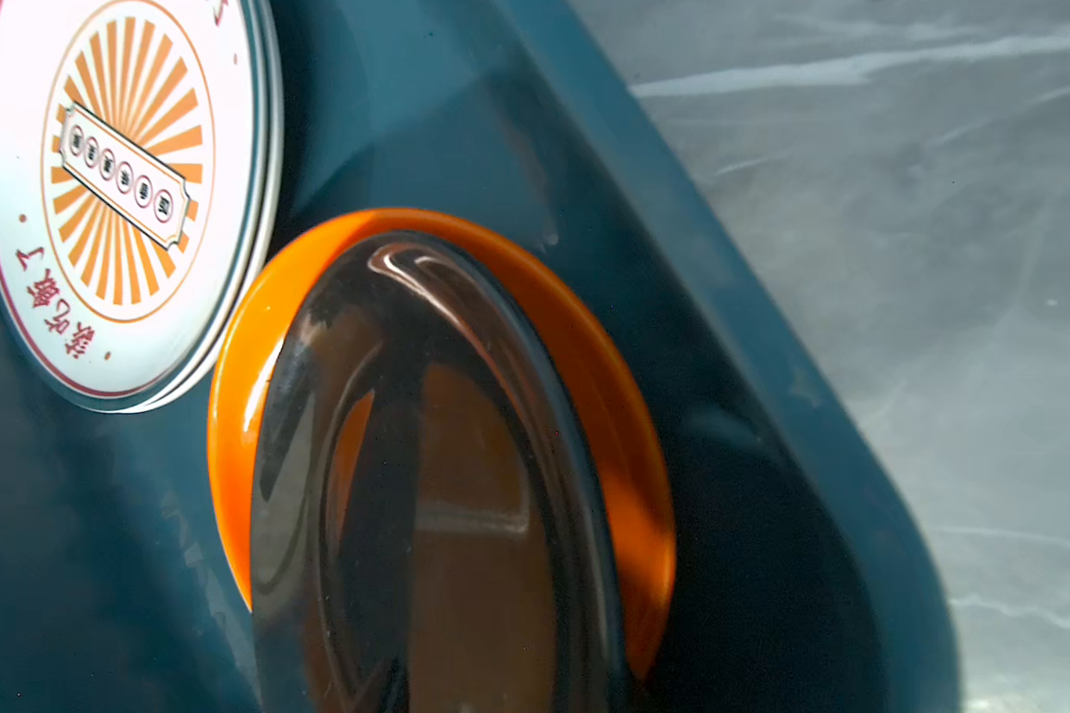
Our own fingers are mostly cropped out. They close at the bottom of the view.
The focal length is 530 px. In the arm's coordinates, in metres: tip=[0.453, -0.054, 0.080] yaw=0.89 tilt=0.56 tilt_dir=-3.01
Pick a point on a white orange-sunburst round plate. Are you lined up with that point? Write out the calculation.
White orange-sunburst round plate: at (128, 132)
Spot straight below the gripper: (596, 556)
Gap right in the image ≈ -0.178 m
Gap up in the image ≈ 0.129 m
Image right, in the arm's axes = (cos(yaw), sin(yaw)) = (cos(0.89), sin(0.89)) = (0.629, 0.777)
Image up, in the arm's axes = (-sin(yaw), cos(yaw)) = (-0.777, 0.629)
Move = gap right × image right + gap up × image up = -0.178 × (0.629, 0.777) + 0.129 × (-0.777, 0.629) = (-0.212, -0.057) m
Goal = tip + move = (0.453, -0.054) + (-0.212, -0.057) = (0.241, -0.111) m
Distance to move = √((-0.212)² + (-0.057)²) = 0.220 m
Lined up (within 0.02 m)? 0.220 ≥ 0.02, so no
